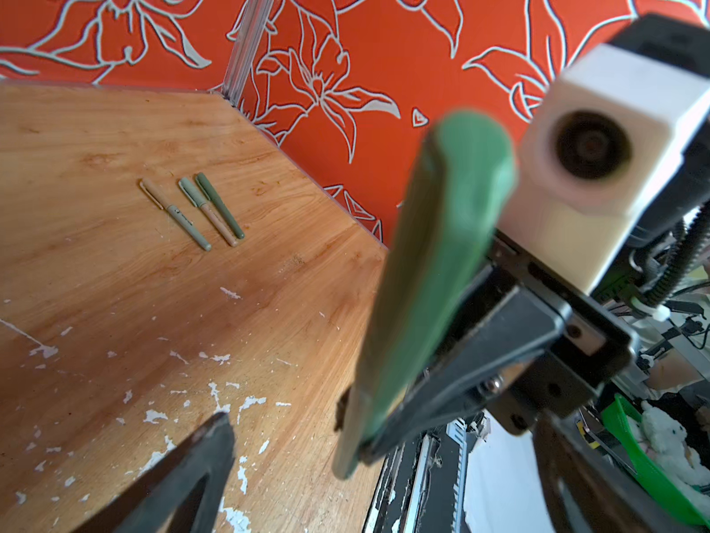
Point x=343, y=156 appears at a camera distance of 76.8 centimetres.
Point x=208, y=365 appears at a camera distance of 35.6 centimetres.
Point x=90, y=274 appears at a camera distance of 35.0 centimetres.
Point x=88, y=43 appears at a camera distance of 50.7 centimetres.
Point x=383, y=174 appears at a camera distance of 74.7 centimetres.
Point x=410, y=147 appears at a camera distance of 69.1 centimetres.
